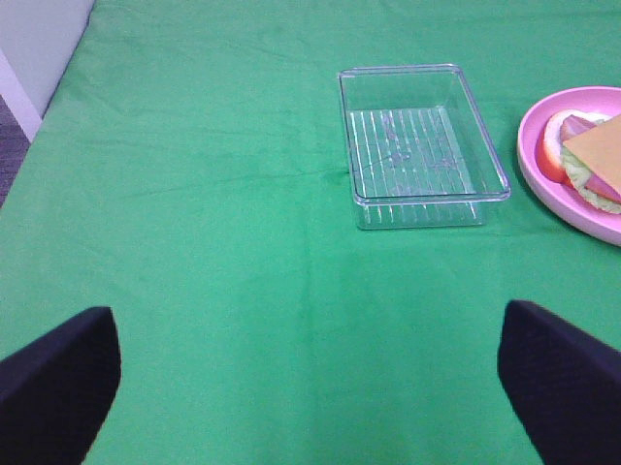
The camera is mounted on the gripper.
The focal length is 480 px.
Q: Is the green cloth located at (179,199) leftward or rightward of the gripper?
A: left
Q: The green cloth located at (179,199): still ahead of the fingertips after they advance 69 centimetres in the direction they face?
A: no
